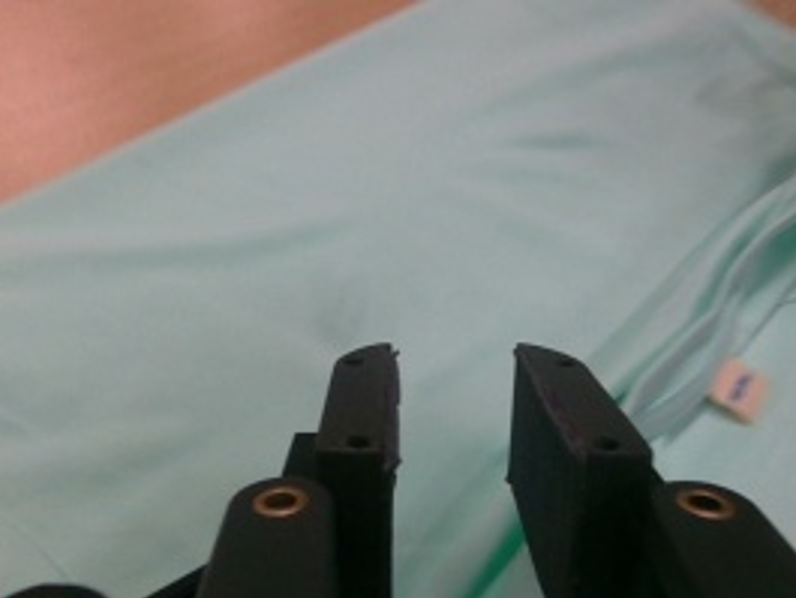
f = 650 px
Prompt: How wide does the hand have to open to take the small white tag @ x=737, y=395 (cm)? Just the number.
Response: 1.3

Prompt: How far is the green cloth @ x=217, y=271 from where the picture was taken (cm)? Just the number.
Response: 17.2

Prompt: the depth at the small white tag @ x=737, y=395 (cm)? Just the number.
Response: 16.4

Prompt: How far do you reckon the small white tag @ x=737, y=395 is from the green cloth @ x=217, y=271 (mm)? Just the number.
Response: 137

